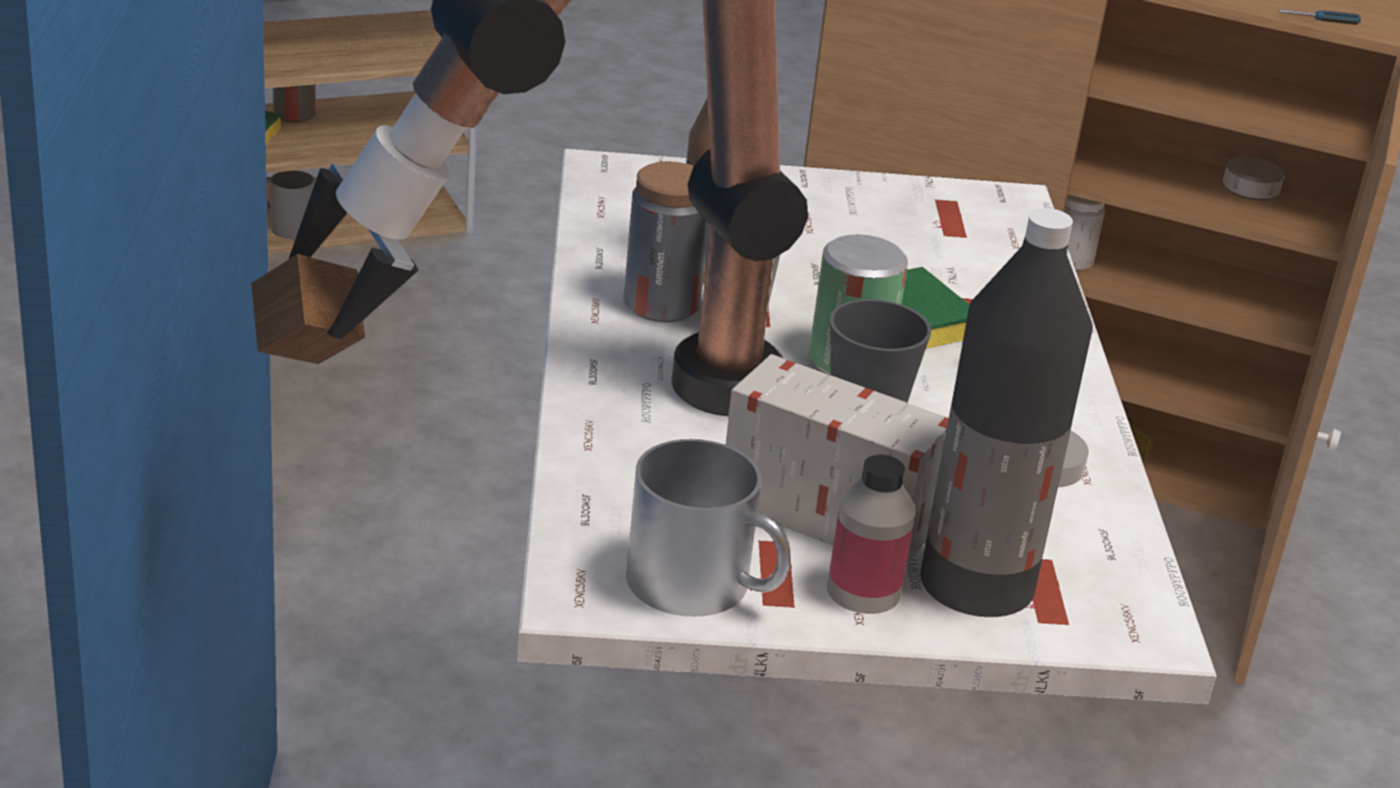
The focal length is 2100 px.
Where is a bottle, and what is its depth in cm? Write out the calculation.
Location: (872, 539)
Opposite edges: (860, 612), (886, 455)
Apparent span = √((886 − 860)² + (612 − 455)²) = 159 px
Actual span ≈ 12.1 cm
Depth = focal length × actual span ÷ apparent span = 2100 × 12.1 ÷ 159 = 159.8 cm
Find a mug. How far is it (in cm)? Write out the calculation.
Location: (695, 541)
Opposite edges: (703, 615), (719, 443)
Apparent span = √((719 − 703)² + (615 − 443)²) = 173 px
Actual span ≈ 12.9 cm
Depth = focal length × actual span ÷ apparent span = 2100 × 12.9 ÷ 173 = 156.6 cm
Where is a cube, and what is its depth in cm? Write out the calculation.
Location: (302, 309)
Opposite edges: (254, 314), (341, 305)
Apparent span = √((341 − 254)² + (314 − 305)²) = 87 px
Actual span ≈ 6.7 cm
Depth = focal length × actual span ÷ apparent span = 2100 × 6.7 ÷ 87 = 161.7 cm
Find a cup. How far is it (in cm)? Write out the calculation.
Location: (881, 333)
Opposite edges: (830, 328), (922, 359)
Apparent span = √((922 − 830)² + (359 − 328)²) = 97 px
Actual span ≈ 7.9 cm
Depth = focal length × actual span ÷ apparent span = 2100 × 7.9 ÷ 97 = 171.0 cm
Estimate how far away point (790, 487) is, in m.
1.613
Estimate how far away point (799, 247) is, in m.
2.034
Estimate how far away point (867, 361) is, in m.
1.701
